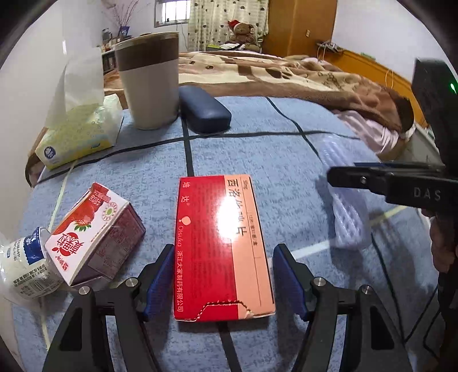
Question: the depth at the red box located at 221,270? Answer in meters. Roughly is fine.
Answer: 0.09 m

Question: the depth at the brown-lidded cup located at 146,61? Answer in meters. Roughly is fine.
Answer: 0.13 m

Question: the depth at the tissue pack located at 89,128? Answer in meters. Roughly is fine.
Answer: 0.14 m

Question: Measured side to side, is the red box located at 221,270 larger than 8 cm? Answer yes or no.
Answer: no

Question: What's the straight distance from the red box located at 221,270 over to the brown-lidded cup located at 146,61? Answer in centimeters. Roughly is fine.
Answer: 21 cm

